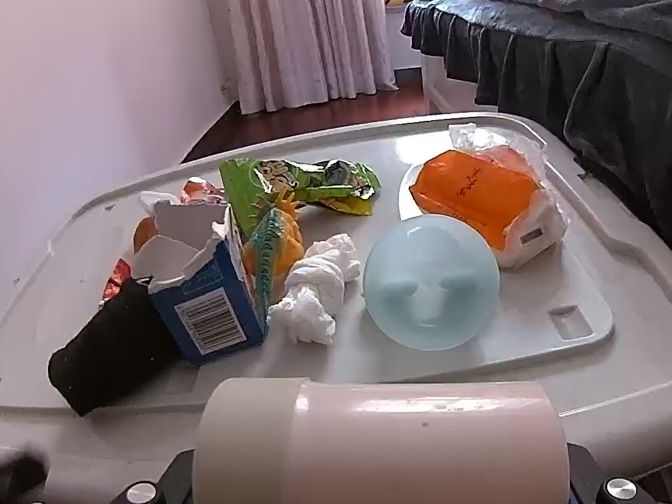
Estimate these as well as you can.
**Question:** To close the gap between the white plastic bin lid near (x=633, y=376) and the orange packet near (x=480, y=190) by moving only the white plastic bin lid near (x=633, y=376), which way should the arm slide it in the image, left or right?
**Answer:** left

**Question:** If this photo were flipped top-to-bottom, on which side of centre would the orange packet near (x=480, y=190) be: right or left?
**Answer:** right

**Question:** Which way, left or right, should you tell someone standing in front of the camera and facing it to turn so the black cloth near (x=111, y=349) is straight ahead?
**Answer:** right

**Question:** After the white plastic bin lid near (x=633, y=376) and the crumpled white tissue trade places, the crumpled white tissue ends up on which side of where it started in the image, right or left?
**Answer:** right

